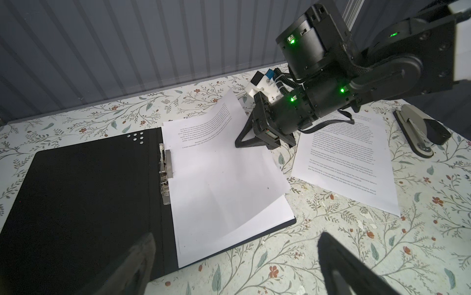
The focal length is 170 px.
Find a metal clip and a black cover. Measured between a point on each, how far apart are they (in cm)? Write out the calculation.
Metal clip: at (165, 155), depth ≈ 35.9 cm
Black cover: at (87, 205), depth ≈ 30.6 cm
Offset across the image ≈ 15.0 cm
Depth offset = 35.9 − 30.6 = 5.3 cm
Total distance = √(offset across the image² + depth offset²) = √(15.0² + 5.3²) = 15.9 cm
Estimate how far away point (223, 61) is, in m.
0.60
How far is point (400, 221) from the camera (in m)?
0.31
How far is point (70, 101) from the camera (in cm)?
48.7
